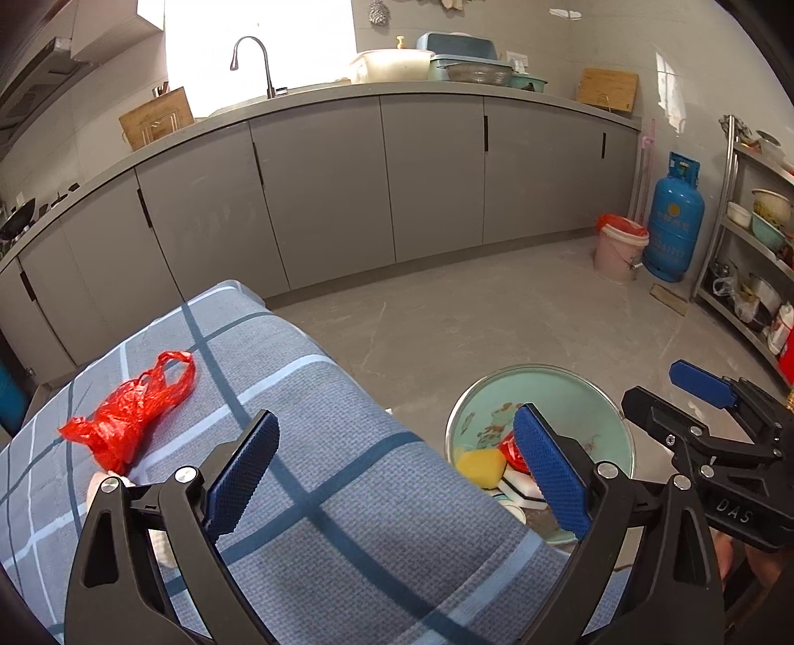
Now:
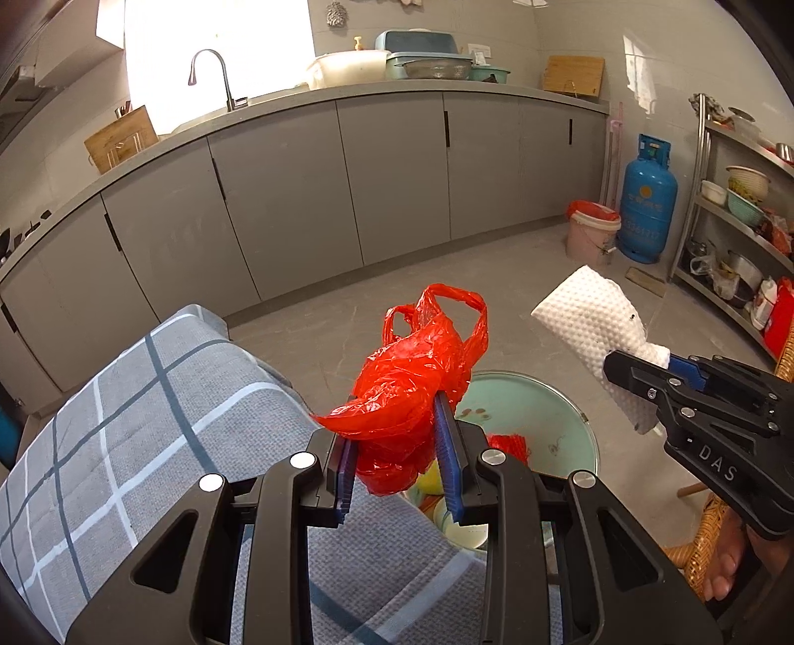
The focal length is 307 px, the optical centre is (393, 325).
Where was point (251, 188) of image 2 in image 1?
[289, 176]
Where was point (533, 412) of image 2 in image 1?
[571, 409]
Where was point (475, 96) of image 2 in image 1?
[513, 103]
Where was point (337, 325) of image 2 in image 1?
[365, 319]
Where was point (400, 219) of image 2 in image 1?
[434, 219]
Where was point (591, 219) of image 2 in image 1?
[620, 233]
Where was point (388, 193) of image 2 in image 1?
[424, 192]
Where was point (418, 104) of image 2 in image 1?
[459, 107]
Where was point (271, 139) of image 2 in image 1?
[312, 129]
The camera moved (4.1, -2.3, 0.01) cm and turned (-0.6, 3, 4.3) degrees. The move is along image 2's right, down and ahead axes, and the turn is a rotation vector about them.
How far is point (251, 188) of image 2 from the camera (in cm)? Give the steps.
In image 1: (289, 176)
Lens distortion: too large to triangulate
Depth by eye ≈ 84.5 cm
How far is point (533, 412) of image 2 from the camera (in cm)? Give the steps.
In image 1: (571, 409)
Lens distortion: too large to triangulate
Depth by eye ≈ 35.3 cm
